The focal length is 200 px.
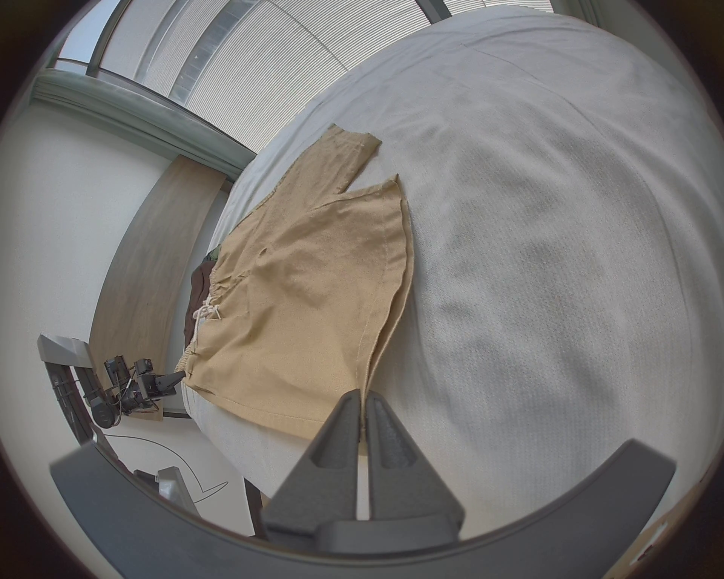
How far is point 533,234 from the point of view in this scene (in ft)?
0.329

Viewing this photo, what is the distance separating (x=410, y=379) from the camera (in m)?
0.131

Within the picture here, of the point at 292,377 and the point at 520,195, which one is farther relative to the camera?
the point at 292,377

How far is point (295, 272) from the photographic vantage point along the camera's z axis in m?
0.214

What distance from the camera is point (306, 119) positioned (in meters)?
0.554

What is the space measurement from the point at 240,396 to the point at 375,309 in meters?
0.224

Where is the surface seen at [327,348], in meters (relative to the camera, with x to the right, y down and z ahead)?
(-0.029, 0.052, 0.166)

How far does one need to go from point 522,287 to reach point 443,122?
0.654 ft

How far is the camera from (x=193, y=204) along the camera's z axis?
89.4cm

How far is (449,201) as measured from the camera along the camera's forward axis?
14.7 centimetres

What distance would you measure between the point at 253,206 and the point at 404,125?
1.727ft

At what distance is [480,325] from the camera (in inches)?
4.42

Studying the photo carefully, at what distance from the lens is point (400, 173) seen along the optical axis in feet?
0.632

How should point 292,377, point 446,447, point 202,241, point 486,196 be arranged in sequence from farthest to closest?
point 202,241, point 292,377, point 486,196, point 446,447

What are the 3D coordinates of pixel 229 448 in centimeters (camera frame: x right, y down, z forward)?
(-26.0, 31.3, 27.1)

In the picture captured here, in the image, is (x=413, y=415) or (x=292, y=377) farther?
(x=292, y=377)

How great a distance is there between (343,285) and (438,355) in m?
0.100

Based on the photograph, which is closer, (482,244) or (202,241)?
(482,244)

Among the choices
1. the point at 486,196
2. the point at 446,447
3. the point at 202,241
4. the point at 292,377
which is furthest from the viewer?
the point at 202,241

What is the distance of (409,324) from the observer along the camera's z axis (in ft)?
0.473

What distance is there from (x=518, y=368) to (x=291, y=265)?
0.751 feet

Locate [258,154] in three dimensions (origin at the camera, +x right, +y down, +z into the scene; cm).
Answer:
(-65.4, -85.7, 100.4)

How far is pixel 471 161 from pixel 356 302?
0.160m
